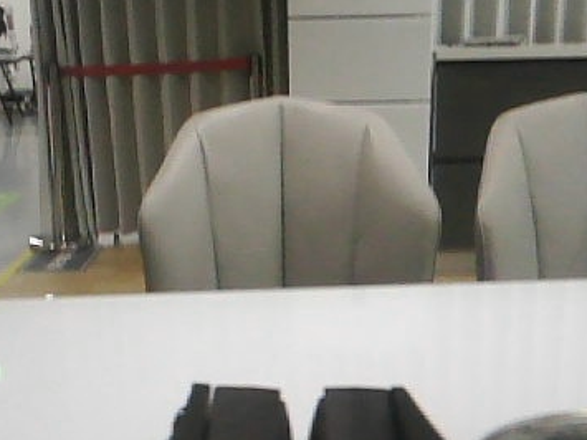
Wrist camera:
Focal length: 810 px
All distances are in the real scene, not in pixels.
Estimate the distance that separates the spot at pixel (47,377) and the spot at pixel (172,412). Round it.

13 cm

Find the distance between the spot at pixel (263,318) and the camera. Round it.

81 cm

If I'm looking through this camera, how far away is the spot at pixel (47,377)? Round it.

68 cm

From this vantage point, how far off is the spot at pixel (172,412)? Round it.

62 cm

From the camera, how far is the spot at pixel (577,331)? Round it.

77 cm

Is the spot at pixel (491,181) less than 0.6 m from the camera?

No

